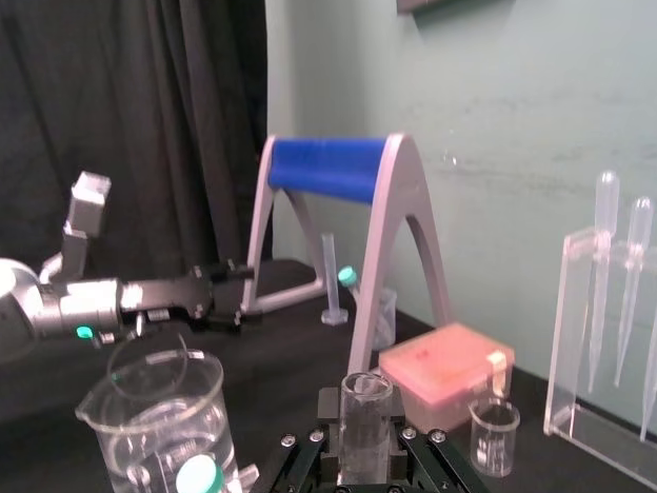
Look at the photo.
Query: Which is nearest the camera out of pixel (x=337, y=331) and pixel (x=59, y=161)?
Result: pixel (x=337, y=331)
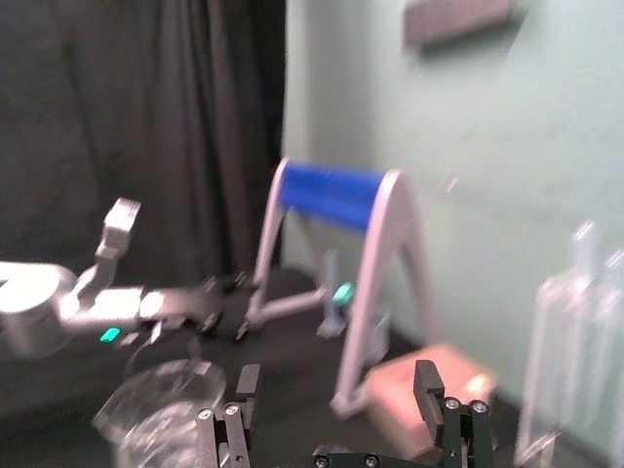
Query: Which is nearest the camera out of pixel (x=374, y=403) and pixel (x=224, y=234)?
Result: pixel (x=374, y=403)
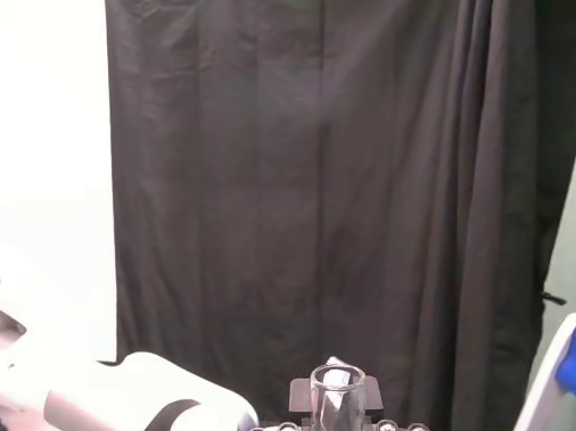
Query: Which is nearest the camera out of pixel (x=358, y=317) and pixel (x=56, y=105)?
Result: pixel (x=358, y=317)
